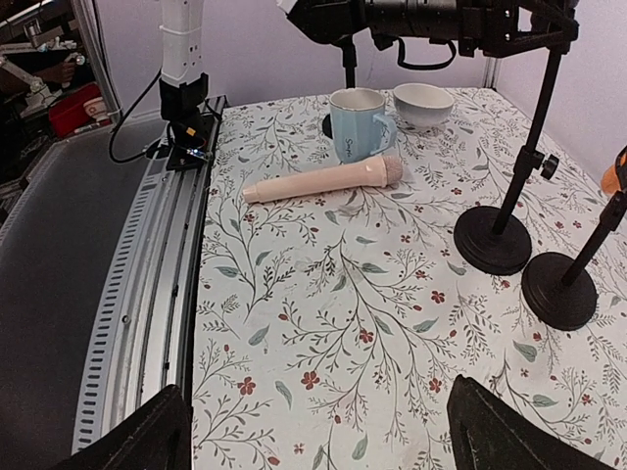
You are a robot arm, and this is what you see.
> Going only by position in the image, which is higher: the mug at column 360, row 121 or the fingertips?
the mug at column 360, row 121
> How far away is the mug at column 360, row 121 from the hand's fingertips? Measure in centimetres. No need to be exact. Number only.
42
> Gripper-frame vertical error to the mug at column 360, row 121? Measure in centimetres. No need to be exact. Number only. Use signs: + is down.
-4
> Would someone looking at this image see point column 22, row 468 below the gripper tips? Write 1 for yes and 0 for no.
1
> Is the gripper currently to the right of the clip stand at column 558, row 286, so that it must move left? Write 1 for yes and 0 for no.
0
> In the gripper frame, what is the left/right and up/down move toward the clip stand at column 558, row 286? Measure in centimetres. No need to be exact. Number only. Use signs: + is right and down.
29, 11
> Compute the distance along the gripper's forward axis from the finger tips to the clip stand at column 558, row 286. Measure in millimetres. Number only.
203
